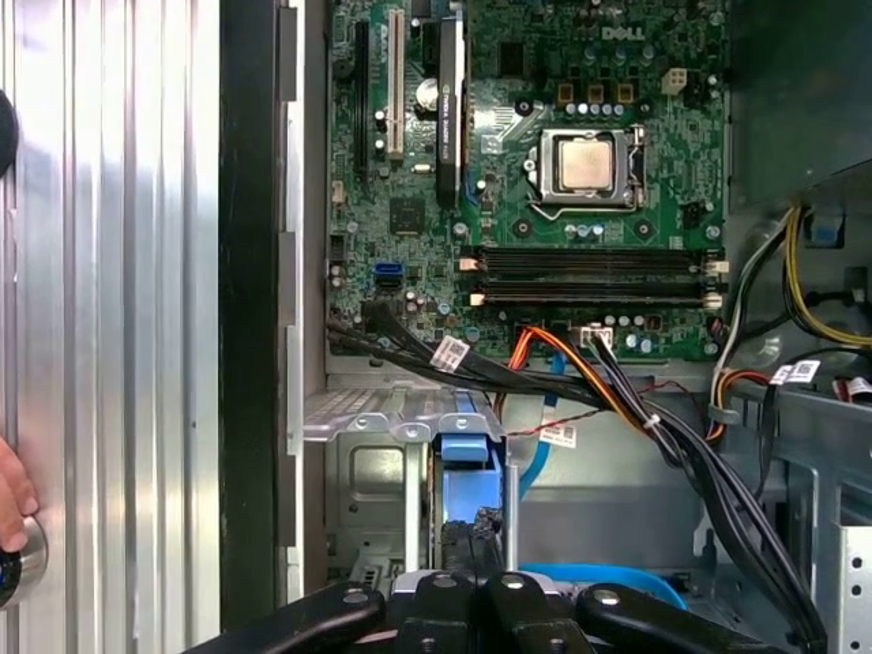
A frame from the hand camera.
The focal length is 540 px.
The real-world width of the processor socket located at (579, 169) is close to 0.048 m.
